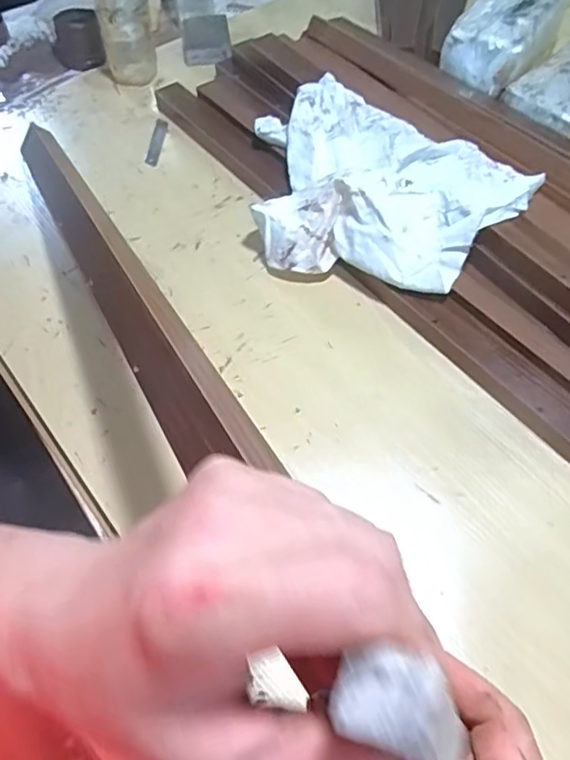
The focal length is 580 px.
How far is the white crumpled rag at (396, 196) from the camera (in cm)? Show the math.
Opposite edges: (260, 117), (493, 225)
Real size ~ 28.5 cm
Size in the image = sqrt((493 - 260)**2 + (225 - 117)**2) = 257 px
Depth = focal length * real size / size in the image = 580 * 28.5 / 257 = 64.3 cm
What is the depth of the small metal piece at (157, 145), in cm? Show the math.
Opposite edges: (164, 120), (149, 166)
Real size ~ 6.5 cm
Size in the image = sqrt((164 - 149)**2 + (166 - 120)**2) = 48 px
Depth = focal length * real size / size in the image = 580 * 6.5 / 48 = 78.5 cm
